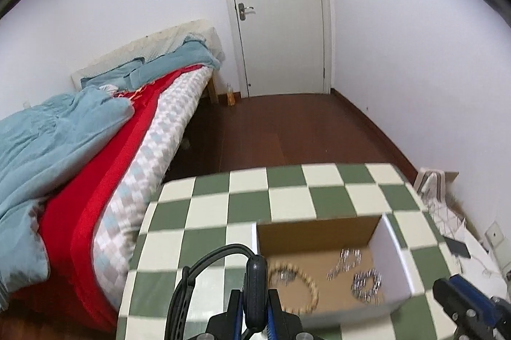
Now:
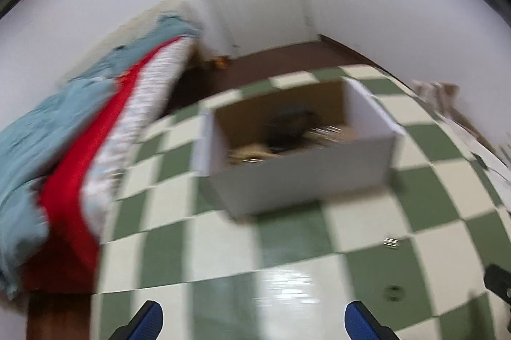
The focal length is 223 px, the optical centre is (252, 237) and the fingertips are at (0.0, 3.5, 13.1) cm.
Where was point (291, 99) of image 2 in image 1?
[328, 228]
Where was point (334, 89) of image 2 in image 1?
[368, 224]
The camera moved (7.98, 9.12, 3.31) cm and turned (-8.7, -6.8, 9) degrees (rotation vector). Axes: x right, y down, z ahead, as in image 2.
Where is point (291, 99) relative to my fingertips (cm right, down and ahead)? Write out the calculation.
In image 1: (328, 228)
Lens distortion: too large to triangulate
Depth ≈ 22.4 cm
Right of the camera ≈ 4.6 cm
Down from the camera ≈ -16.3 cm
Offset = (right, down, depth) - fingertips = (4.6, -16.3, 22.4) - (0.0, 3.5, 13.1) = (4.6, -19.8, 9.3) cm
Would the fingertips close on that exact spot? no
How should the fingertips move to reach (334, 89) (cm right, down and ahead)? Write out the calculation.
In image 1: (368, 224)
Lens distortion: too large to triangulate
Depth ≈ 21.0 cm
Right of the camera ≈ 9.8 cm
Down from the camera ≈ -17.7 cm
Offset = (right, down, depth) - fingertips = (9.8, -17.7, 21.0) - (0.0, 3.5, 13.1) = (9.8, -21.2, 7.9) cm
Would the fingertips close on that exact spot? no
